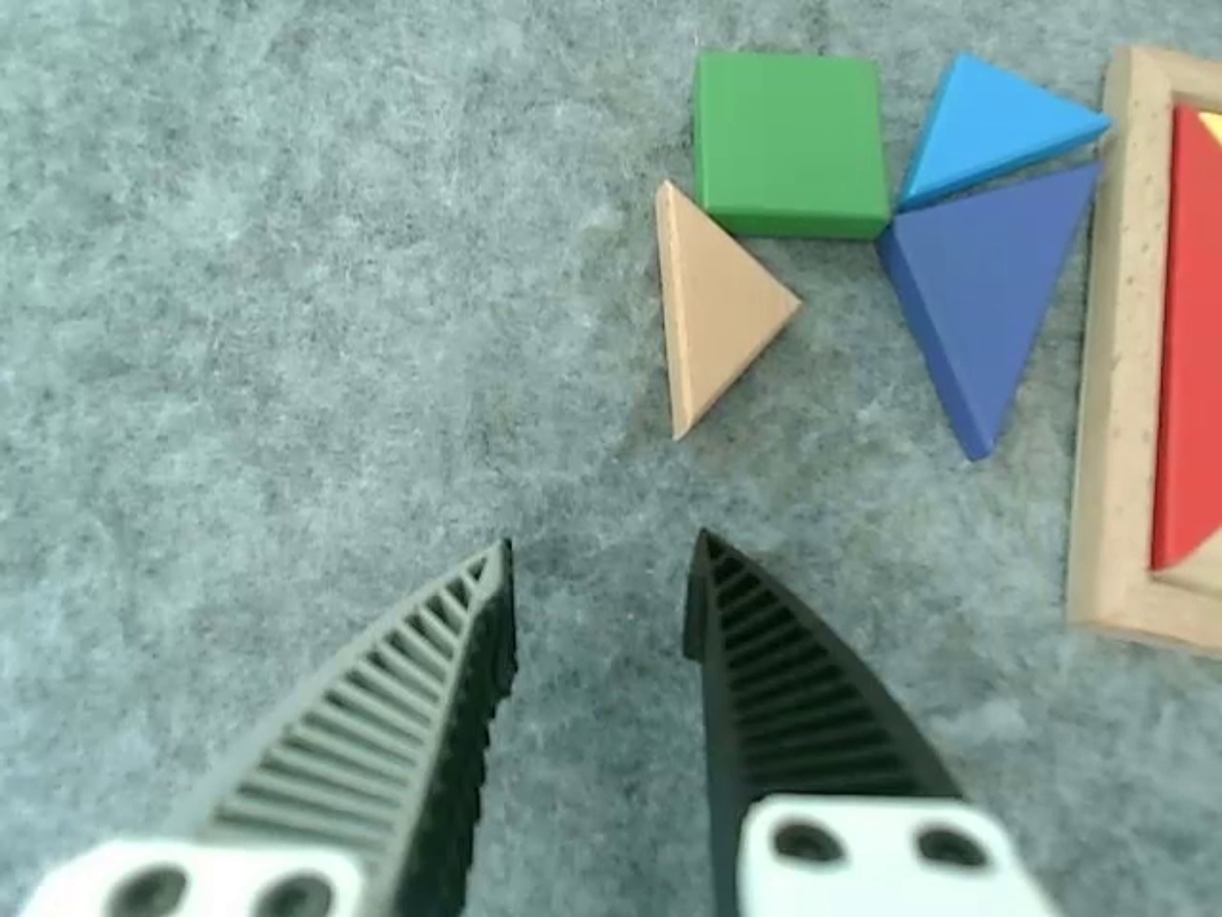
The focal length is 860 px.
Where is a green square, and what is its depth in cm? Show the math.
Position in the image: (791, 163)
Opposite edges: (695, 145), (881, 145)
Size in pixels = 881 - 695 = 186 px
Actual size ≈ 3.5 cm
Depth = focal length * actual size / size in pixels = 860 * 3.5 / 186 = 16.2 cm
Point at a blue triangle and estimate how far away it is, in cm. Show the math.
Position in the image: (974, 262)
Opposite edges: (878, 252), (1042, 314)
Size in pixels = sqrt((1042 - 878)^2 + (314 - 252)^2) = 175 px
Actual size ≈ 3.2 cm
Depth = focal length * actual size / size in pixels = 860 * 3.2 / 175 = 15.7 cm
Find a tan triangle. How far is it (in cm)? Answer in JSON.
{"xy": [728, 306], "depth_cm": 15.3}
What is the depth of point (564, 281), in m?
0.161
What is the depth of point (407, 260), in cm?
15.9
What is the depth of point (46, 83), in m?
0.159
